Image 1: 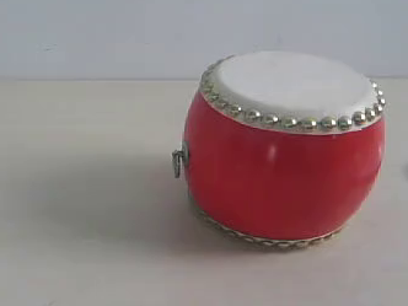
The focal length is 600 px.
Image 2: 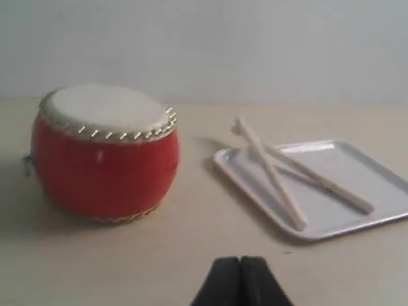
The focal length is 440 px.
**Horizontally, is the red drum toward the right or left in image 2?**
left

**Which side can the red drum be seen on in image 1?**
right

